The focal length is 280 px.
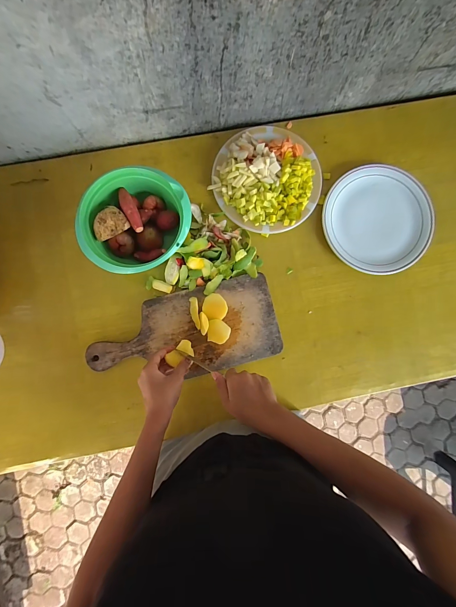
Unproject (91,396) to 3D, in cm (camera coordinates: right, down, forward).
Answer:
(-26.5, 18.1, 54.0)

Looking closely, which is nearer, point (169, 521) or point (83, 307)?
point (169, 521)

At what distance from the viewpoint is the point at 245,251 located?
1.788 ft

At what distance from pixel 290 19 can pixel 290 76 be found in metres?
0.10

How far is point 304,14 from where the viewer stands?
1.289 ft

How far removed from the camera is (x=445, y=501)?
1.36 meters

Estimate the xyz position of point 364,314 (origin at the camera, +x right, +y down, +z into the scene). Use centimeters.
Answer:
(29.0, 2.3, 59.2)

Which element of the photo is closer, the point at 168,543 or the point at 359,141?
the point at 168,543

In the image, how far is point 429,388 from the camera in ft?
4.60

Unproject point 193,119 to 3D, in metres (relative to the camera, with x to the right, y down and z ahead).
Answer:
(-0.068, -0.369, 0.557)

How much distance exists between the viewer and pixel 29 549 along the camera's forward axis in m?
1.24

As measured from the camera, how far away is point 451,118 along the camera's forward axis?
622mm

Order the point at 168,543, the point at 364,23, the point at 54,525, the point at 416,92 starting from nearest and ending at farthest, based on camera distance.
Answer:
the point at 168,543, the point at 364,23, the point at 416,92, the point at 54,525

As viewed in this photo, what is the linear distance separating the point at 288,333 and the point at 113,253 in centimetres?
37.8

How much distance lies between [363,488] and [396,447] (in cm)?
130.8

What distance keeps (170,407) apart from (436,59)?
80.5cm

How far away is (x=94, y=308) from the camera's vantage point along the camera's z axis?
555mm

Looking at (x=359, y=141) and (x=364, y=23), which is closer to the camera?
(x=364, y=23)

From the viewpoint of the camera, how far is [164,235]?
553 mm

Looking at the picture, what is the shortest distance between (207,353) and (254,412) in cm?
15.9

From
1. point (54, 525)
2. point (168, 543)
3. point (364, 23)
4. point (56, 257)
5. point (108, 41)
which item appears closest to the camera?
point (168, 543)

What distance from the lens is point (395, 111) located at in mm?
615

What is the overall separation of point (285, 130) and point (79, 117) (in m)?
0.39
